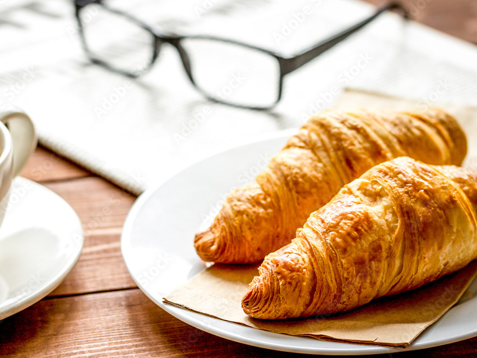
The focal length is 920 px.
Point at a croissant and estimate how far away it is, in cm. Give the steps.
Location: (321, 176)
Edge pixels: (194, 245), (442, 111)
Apparent span = √((442 − 194)² + (245 − 111)²) = 282 px
True span ≈ 12.6 cm
Distance from the camera = focal length × true span / apparent span = 920 × 12.6 / 282 = 41.1 cm
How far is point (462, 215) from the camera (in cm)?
37.4
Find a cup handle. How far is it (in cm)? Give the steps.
Location: (20, 137)
Edge pixels: (14, 110), (24, 166)
Apparent span = √((24 − 14)² + (166 − 110)²) = 57 px
True span ≈ 2.7 cm
Distance from the camera = focal length × true span / apparent span = 920 × 2.7 / 57 = 43.6 cm
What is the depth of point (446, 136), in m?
0.424
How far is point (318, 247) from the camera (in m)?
0.371
